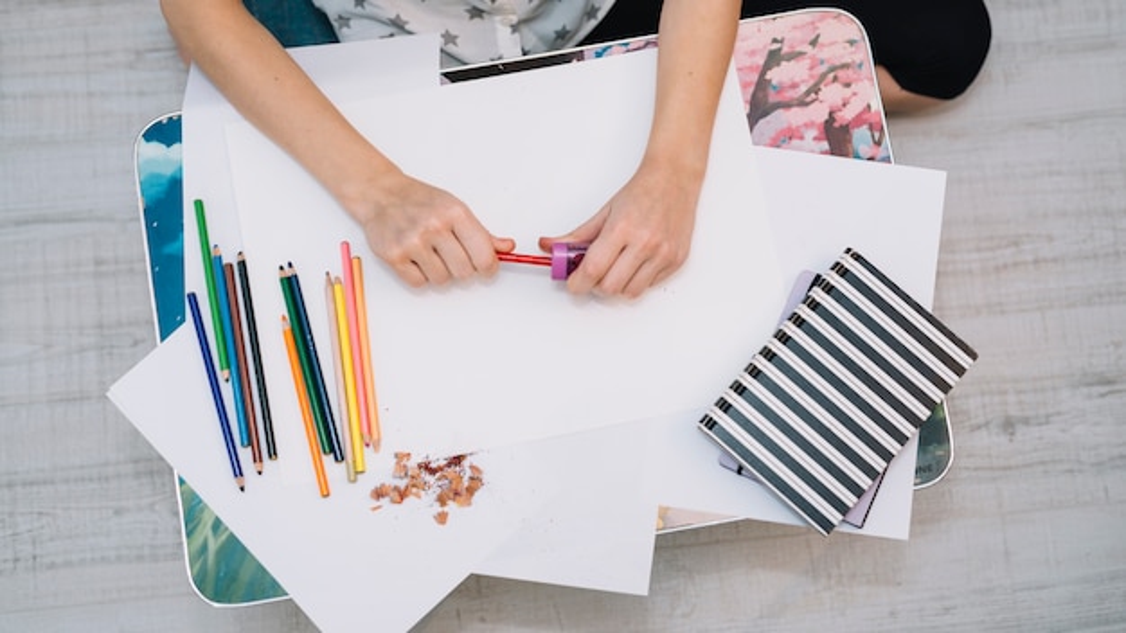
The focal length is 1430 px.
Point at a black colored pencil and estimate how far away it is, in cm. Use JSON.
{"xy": [256, 358], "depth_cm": 119.0}
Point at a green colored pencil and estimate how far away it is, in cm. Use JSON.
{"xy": [213, 290], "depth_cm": 119.8}
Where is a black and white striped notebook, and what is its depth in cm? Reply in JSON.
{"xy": [837, 389], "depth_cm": 115.7}
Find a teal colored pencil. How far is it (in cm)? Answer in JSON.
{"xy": [231, 340], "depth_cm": 118.9}
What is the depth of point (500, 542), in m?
1.17
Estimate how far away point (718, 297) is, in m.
1.20
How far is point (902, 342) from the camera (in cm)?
116.3
